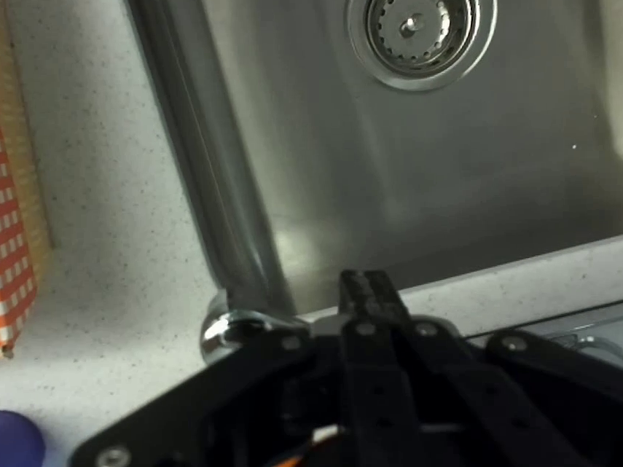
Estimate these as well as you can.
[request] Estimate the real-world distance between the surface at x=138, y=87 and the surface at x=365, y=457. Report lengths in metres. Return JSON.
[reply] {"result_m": 0.254}
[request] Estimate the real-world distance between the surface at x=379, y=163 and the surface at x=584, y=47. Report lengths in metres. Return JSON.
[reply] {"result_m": 0.178}
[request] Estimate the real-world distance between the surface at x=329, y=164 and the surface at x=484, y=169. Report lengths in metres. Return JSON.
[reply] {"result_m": 0.126}
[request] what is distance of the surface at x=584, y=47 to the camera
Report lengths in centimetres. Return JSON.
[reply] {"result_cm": 43.8}
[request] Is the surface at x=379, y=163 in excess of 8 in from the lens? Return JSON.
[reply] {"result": true}
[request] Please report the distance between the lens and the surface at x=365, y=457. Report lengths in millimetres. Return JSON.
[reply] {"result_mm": 79}
